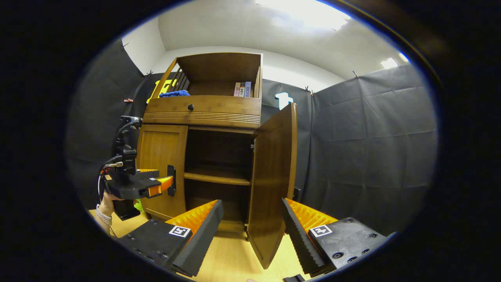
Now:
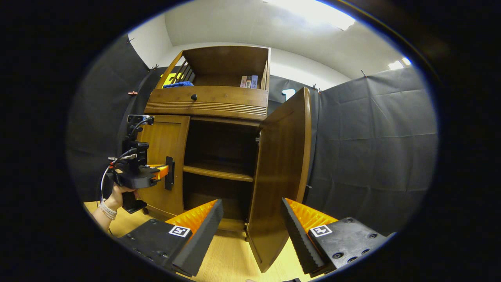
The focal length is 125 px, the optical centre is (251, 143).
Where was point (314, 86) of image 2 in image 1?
[306, 88]
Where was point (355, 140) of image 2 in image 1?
[348, 141]
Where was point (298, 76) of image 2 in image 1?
[292, 78]
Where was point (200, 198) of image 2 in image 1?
[200, 202]
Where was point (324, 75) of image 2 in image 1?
[317, 76]
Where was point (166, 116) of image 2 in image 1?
[164, 126]
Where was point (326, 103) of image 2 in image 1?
[319, 105]
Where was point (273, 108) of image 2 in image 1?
[266, 116]
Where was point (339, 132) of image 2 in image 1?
[332, 133]
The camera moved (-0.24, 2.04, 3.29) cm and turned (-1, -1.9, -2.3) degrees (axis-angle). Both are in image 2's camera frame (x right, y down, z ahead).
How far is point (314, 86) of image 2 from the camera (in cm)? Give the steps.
Same point in image 1: (306, 88)
Lens distortion: too large to triangulate
Depth by eye ≈ 119.7 cm
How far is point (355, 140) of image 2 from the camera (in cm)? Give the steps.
Same point in image 1: (348, 141)
Lens distortion: too large to triangulate
Depth by eye ≈ 70.3 cm
